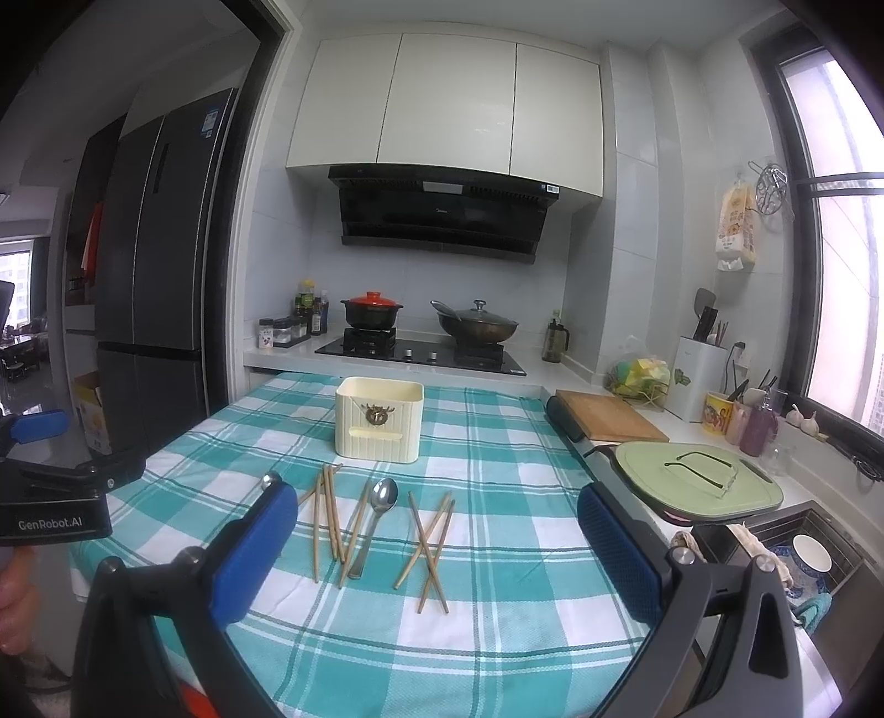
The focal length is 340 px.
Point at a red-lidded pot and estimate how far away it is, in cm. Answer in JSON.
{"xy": [369, 310], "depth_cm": 126.8}
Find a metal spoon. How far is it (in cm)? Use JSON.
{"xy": [385, 492], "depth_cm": 50.6}
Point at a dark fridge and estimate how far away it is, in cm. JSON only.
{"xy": [152, 295], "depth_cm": 97.4}
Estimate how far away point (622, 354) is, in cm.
108.4
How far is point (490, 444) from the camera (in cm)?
75.1
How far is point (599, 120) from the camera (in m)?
0.977
